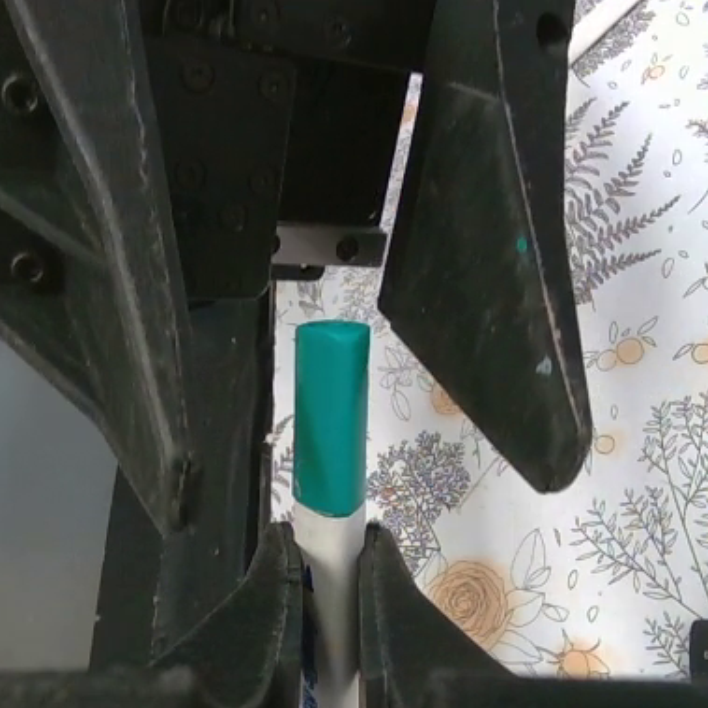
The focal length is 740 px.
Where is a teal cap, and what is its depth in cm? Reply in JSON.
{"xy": [329, 348], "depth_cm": 11.5}
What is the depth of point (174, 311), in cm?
9.3
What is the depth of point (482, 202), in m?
0.128
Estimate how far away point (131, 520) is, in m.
0.465
